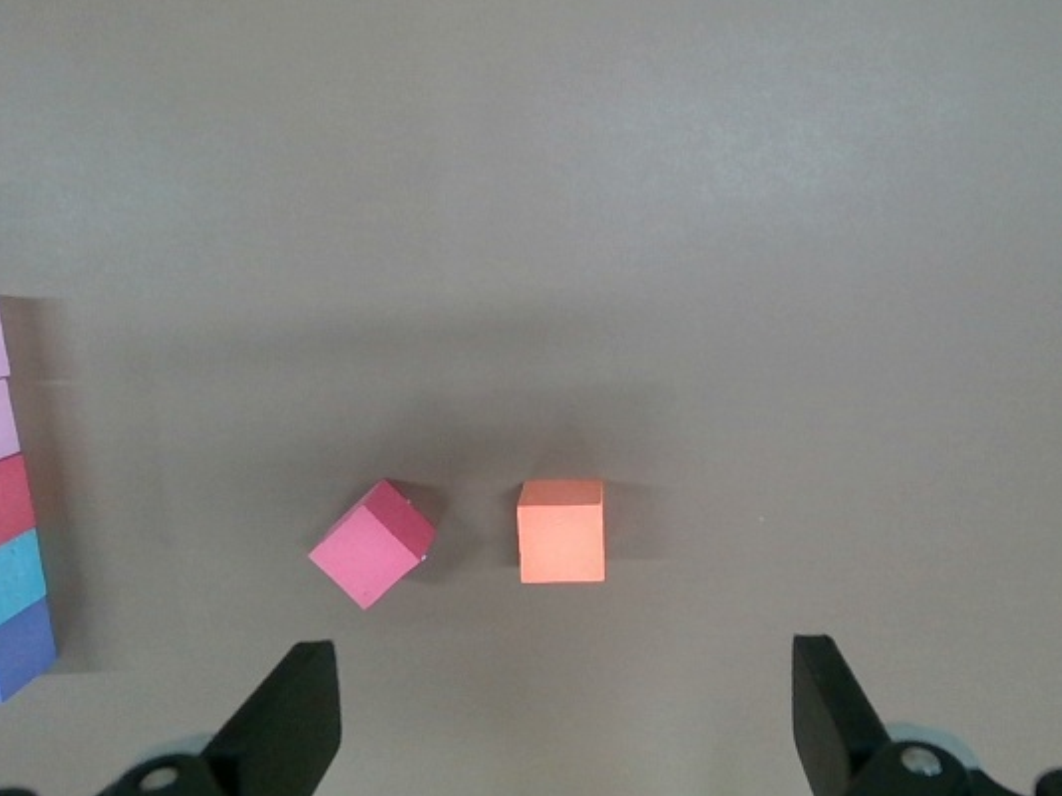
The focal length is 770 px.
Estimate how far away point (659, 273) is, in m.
0.580
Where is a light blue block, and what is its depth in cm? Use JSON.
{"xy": [8, 572], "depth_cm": 58.7}
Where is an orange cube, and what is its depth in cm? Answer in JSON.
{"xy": [561, 512], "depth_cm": 55.5}
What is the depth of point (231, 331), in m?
0.585
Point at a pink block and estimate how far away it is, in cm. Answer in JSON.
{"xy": [380, 538], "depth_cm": 55.5}
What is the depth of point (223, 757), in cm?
11.3
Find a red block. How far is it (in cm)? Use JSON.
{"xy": [4, 508], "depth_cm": 58.4}
